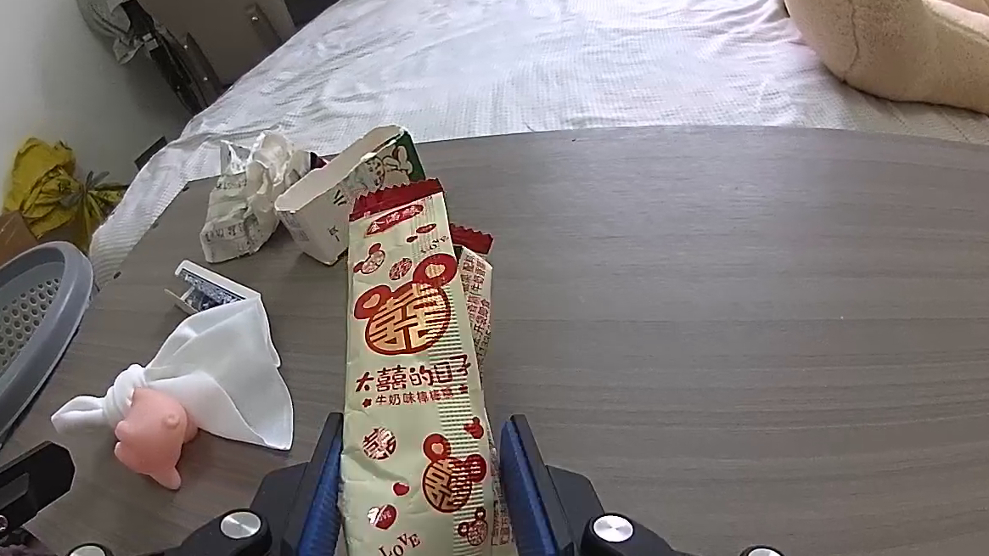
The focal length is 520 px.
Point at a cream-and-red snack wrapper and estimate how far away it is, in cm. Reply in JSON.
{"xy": [424, 513], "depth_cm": 9.7}
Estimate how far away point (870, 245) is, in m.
0.172
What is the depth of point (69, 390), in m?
0.275
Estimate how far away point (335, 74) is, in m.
0.792
